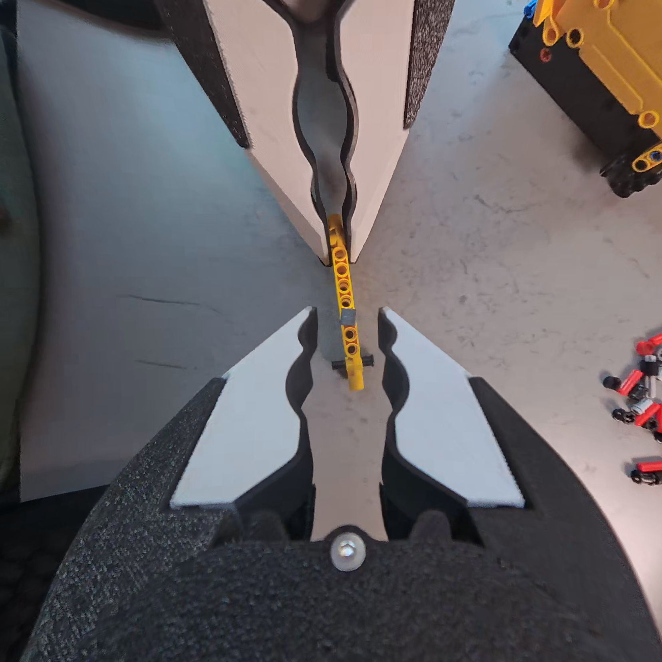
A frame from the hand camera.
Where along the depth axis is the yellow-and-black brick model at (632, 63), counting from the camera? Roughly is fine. 13 cm
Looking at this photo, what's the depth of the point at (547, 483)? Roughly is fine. 6 cm
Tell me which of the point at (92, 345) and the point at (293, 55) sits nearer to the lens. the point at (293, 55)
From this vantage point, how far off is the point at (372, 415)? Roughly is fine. 18 cm
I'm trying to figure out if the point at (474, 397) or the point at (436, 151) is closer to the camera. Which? the point at (474, 397)
